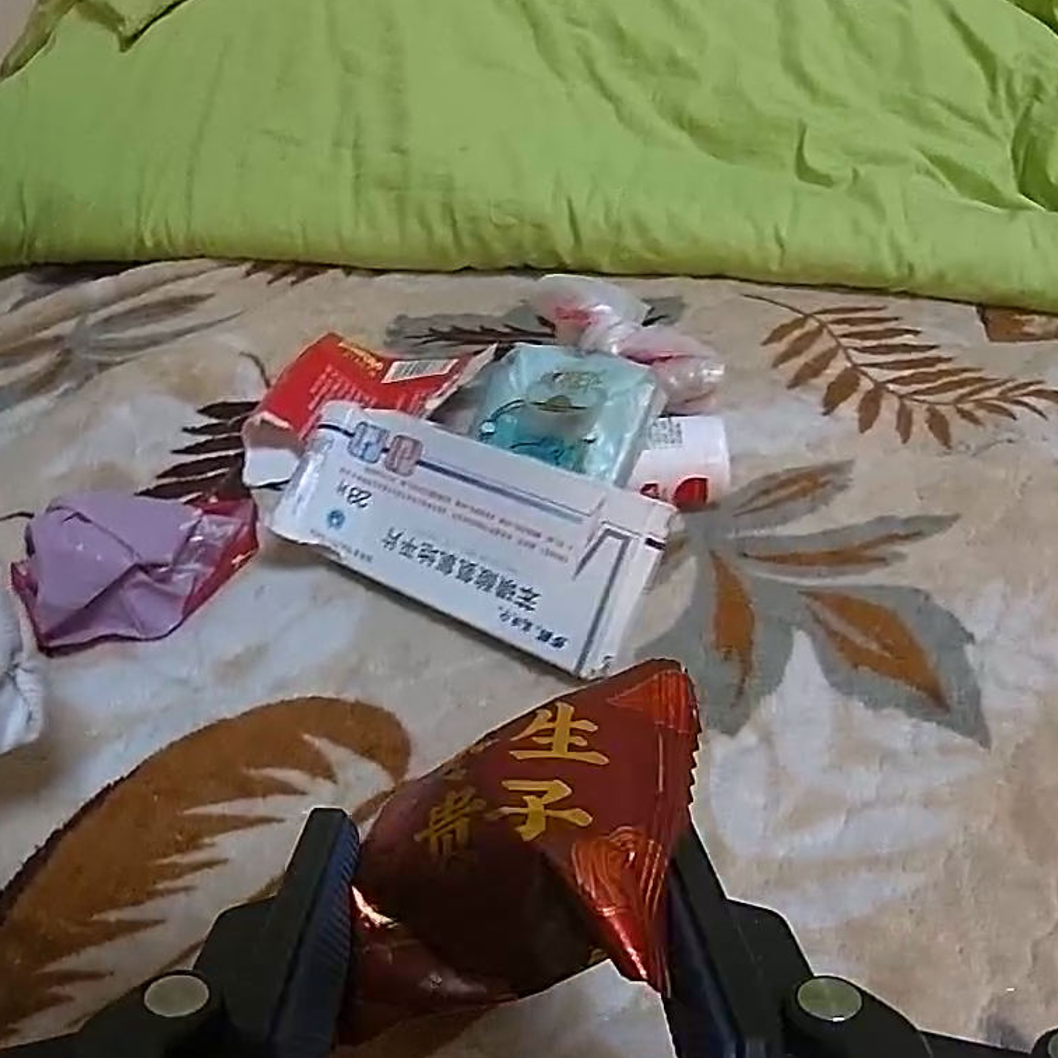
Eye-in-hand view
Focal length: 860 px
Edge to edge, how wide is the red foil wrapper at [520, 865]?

43 millimetres

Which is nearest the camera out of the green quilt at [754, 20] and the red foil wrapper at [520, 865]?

The red foil wrapper

